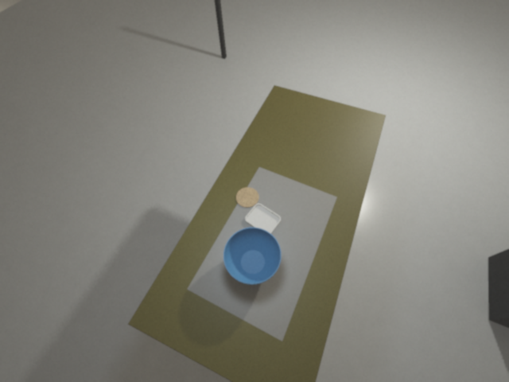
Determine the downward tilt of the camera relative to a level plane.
roughly 59 degrees
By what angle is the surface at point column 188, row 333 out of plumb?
roughly 90 degrees
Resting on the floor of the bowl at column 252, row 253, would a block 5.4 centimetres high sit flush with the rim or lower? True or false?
true
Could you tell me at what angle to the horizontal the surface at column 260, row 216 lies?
roughly 0 degrees
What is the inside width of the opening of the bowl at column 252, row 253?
roughly 19.5 centimetres
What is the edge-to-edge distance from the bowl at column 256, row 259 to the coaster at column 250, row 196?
roughly 15.0 centimetres
